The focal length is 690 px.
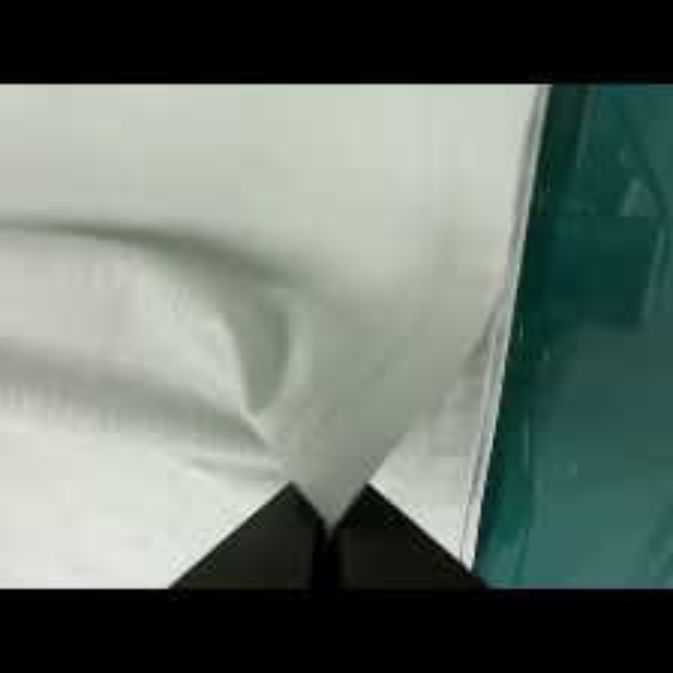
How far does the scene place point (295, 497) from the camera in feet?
0.472

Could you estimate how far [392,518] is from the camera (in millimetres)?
132

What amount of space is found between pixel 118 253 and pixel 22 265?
0.033 m

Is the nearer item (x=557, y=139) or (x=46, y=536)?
(x=557, y=139)

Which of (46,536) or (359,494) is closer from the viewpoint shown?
(359,494)

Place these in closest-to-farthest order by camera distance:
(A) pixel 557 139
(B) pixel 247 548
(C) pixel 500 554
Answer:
(B) pixel 247 548
(A) pixel 557 139
(C) pixel 500 554

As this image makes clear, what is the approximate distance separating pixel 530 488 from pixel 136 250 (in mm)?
140

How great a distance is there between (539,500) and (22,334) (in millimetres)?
172

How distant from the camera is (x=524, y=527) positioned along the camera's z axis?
0.731 feet

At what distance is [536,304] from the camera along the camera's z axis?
18.5cm

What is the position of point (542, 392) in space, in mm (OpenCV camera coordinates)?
(72, 5, 198)

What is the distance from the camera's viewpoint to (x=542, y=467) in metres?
0.210

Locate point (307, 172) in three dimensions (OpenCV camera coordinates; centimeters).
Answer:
(0.4, -5.3, 18.1)

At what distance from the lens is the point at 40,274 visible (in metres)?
0.210

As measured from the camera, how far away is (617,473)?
206mm

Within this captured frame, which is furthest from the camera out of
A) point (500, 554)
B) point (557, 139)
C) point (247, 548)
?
point (500, 554)

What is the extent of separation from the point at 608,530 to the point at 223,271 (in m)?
0.144

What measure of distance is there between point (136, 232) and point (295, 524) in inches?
4.25

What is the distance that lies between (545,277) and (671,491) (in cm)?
7.9

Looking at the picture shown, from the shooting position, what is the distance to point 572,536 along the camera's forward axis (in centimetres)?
22.1

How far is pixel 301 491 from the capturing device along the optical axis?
14.8cm

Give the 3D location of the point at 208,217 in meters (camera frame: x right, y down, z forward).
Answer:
(-0.023, -0.044, 0.192)

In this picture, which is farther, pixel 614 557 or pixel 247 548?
pixel 614 557
